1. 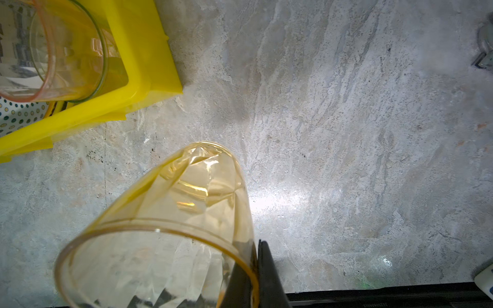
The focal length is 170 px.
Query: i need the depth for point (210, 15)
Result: It's roughly 22.2 centimeters from the lens.
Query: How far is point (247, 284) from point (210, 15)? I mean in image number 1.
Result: I'd say 26.7 centimeters.
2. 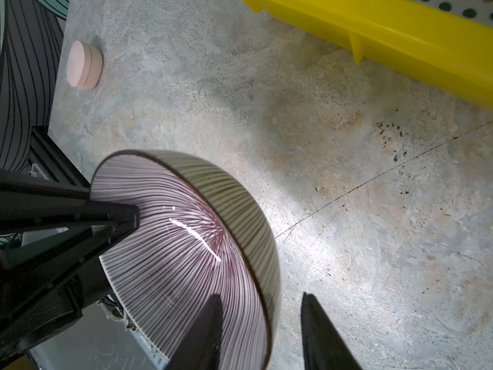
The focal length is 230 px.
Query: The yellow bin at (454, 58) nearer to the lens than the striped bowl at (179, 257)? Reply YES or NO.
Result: YES.
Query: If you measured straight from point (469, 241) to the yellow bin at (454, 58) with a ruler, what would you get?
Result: It's about 14.2 centimeters.
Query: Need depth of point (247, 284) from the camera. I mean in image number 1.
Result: Maybe 6.4 centimeters.
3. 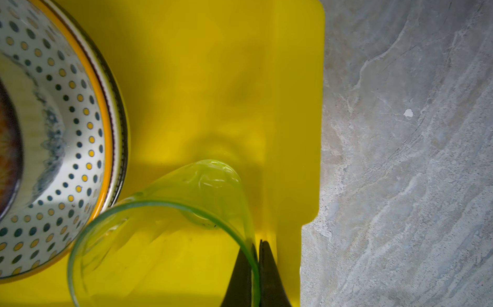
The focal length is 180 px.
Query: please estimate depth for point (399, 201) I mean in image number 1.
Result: Depth: 23.4 centimeters.
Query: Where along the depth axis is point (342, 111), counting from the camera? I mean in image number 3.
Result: Point (342, 111) sits about 16.3 centimeters away.
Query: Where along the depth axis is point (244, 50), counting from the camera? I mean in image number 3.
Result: It's about 15.6 centimeters away.
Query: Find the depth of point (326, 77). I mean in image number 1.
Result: About 21.7 centimeters.
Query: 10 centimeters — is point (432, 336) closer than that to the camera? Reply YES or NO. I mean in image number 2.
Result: NO.
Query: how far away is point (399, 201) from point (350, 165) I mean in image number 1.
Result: 7.9 centimeters
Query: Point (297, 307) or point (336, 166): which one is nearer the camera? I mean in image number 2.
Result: I'd say point (336, 166).
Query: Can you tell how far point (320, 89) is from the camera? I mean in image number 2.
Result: 19.2 centimeters from the camera.
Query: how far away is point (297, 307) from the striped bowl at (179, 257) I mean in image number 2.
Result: approx 14.2 centimeters
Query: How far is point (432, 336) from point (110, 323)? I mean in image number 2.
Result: They're about 46.8 centimeters apart.
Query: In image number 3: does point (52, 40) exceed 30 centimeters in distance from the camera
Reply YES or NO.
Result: NO.
